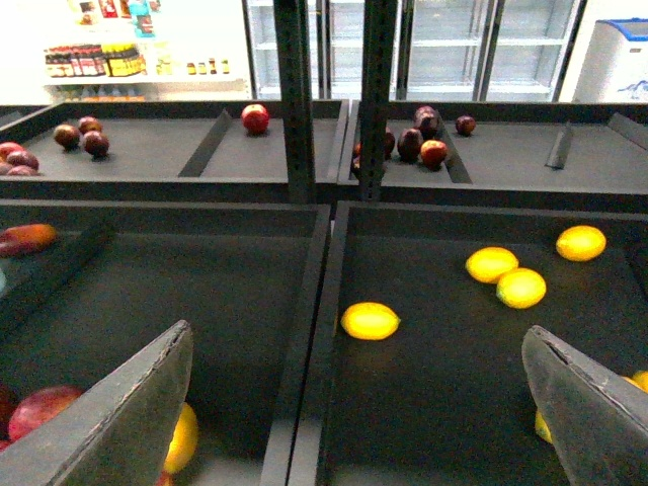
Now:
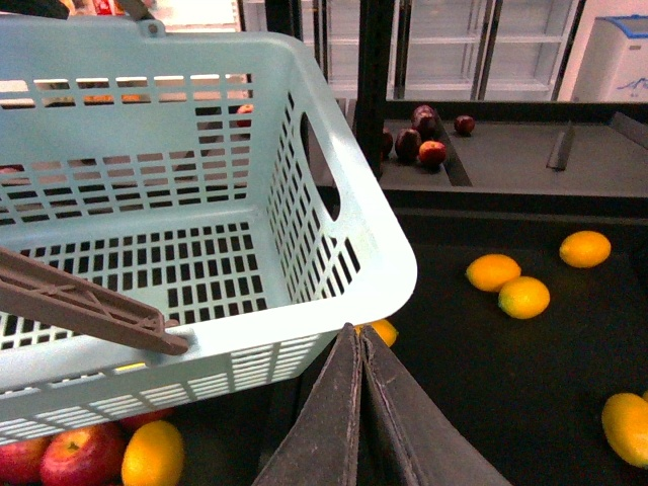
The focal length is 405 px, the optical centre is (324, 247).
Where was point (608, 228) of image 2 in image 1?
[604, 223]
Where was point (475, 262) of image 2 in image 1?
[474, 255]
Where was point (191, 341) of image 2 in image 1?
moved
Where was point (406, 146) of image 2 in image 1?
[408, 145]
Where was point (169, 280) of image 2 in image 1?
moved
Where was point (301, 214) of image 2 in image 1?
moved
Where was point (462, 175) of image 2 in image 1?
[462, 173]
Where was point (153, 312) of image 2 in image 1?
moved
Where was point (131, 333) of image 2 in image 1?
moved
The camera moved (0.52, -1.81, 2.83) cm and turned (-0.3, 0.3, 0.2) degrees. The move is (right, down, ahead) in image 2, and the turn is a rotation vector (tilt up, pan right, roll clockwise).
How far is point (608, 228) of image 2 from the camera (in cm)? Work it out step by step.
Match in image 1: (604, 223)
Lens distortion: small
With the camera's turn undone = (604, 223) rotated by (0.3, -0.3, -0.2) degrees = (601, 220)
Disparity in y = 220 - 228 = -8 px, too small to triangulate
Depth ~ 75.3 cm
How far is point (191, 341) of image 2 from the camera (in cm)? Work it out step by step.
Match in image 1: it moved, so can't triangulate
Depth ~ 16.5 cm
